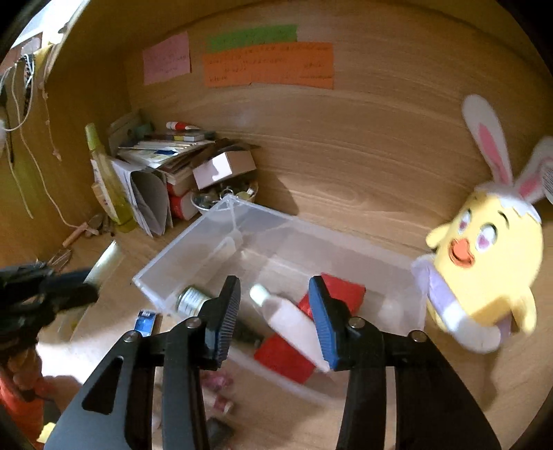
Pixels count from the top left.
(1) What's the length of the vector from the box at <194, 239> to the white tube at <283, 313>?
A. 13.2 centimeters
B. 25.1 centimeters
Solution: A
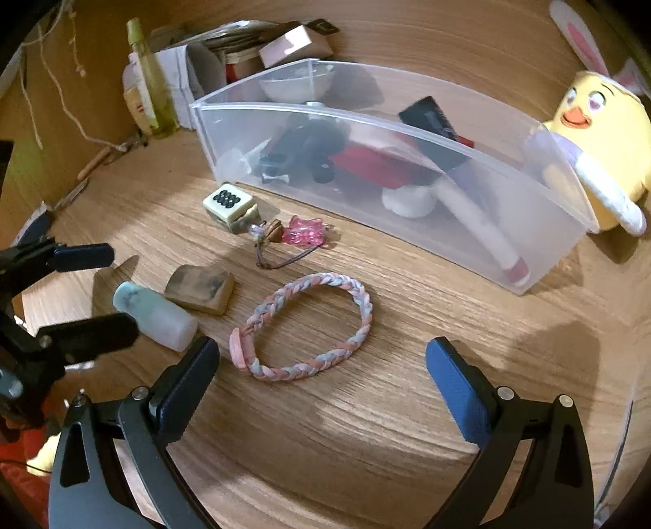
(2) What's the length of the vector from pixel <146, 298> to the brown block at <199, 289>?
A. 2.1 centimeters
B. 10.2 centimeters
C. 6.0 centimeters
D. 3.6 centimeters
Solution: D
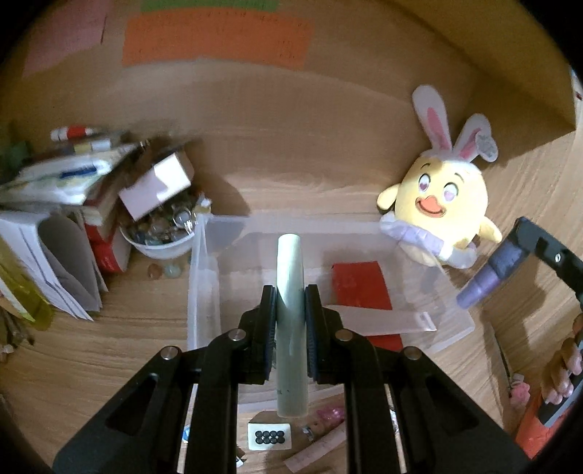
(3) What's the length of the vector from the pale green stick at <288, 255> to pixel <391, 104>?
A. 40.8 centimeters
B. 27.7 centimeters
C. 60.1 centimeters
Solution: B
